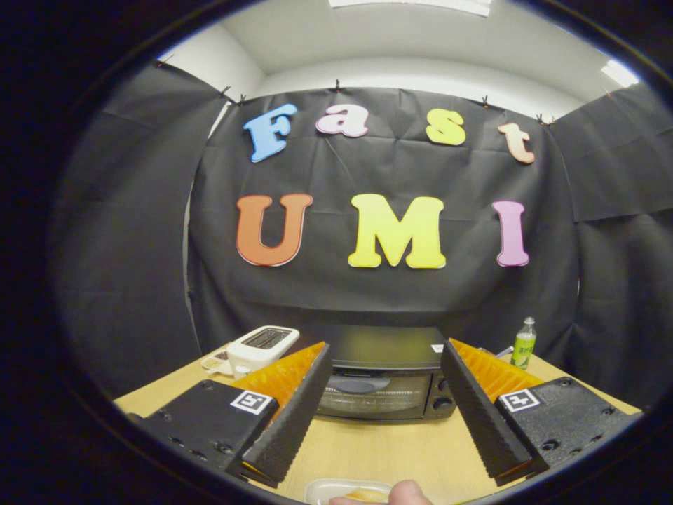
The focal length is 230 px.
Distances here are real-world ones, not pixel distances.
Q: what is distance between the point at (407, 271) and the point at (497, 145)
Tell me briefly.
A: Straight line: 0.854 m.
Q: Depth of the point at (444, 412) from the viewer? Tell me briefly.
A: Somewhere near 0.283 m.
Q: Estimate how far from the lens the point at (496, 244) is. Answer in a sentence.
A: The camera is 0.700 m from the point at (496, 244).
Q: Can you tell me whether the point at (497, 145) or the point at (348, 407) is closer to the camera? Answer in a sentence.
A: The point at (348, 407) is closer to the camera.
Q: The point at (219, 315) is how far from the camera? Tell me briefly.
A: Around 0.821 m.
